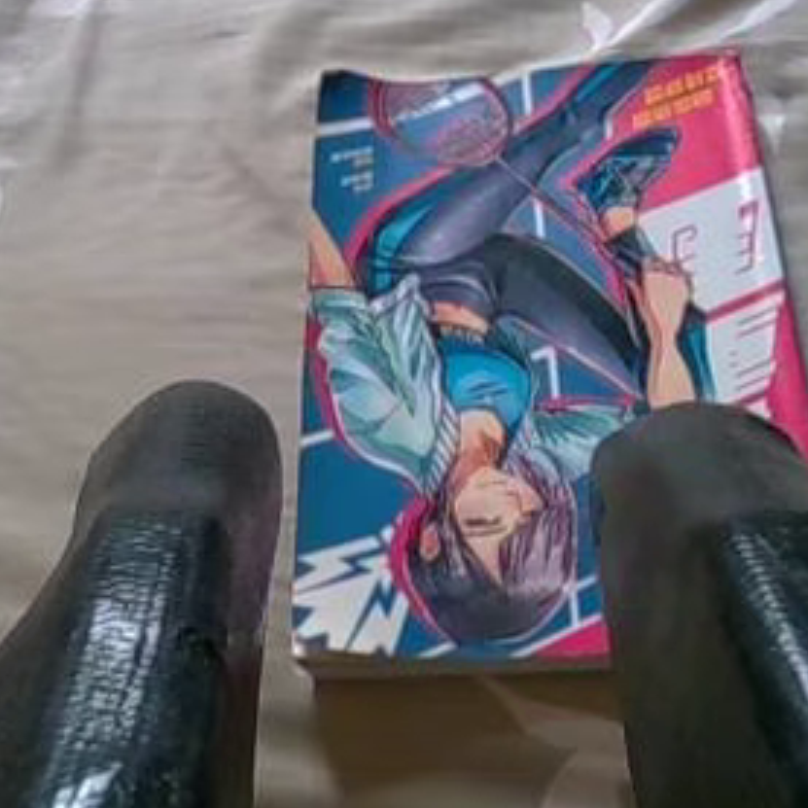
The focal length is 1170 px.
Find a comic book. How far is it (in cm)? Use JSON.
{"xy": [549, 263], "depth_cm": 37.6}
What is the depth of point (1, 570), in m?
0.362
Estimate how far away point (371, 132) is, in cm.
41.3
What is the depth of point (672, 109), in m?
0.399
